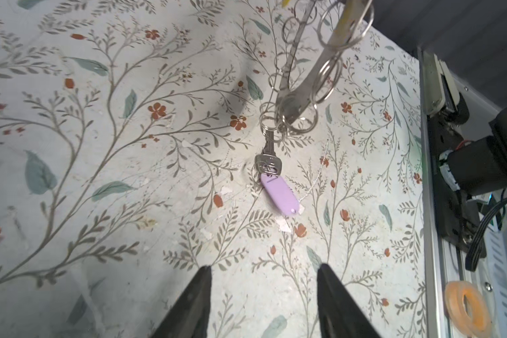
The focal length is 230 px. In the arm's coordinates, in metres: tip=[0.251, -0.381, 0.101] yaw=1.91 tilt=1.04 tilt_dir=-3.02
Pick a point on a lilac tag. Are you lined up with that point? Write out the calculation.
Lilac tag: pixel (280, 196)
Where the gripper would land if lowered straight down: (220, 285)
Error right in the image ≈ 0.047 m
Error up in the image ≈ 0.065 m
Image right, in the arm's axes = (cos(yaw), sin(yaw)) = (cos(1.91), sin(1.91)) = (-0.333, 0.943)
Image up, in the arm's axes = (-sin(yaw), cos(yaw)) = (-0.943, -0.333)
Move = error right · image right + error up · image up = 0.047 · (-0.333, 0.943) + 0.065 · (-0.943, -0.333) = (-0.077, 0.023) m
New position = tip + move = (0.251, -0.381) + (-0.077, 0.023) = (0.174, -0.358) m
Distance to move = √((-0.077)² + 0.023²) = 0.080 m
Lined up (within 0.02 m)? 0.080 ≥ 0.02, so no
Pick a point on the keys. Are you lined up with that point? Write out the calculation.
Keys: pixel (268, 160)
Where the gripper would land if lowered straight down: (220, 285)
Error right in the image ≈ 0.037 m
Error up in the image ≈ 0.100 m
Image right, in the arm's axes = (cos(yaw), sin(yaw)) = (cos(1.91), sin(1.91)) = (-0.333, 0.943)
Image up, in the arm's axes = (-sin(yaw), cos(yaw)) = (-0.943, -0.333)
Move = error right · image right + error up · image up = 0.037 · (-0.333, 0.943) + 0.100 · (-0.943, -0.333) = (-0.107, 0.002) m
New position = tip + move = (0.251, -0.381) + (-0.107, 0.002) = (0.144, -0.379) m
Distance to move = √((-0.107)² + 0.002²) = 0.107 m
Lined up (within 0.02 m)? 0.107 ≥ 0.02, so no
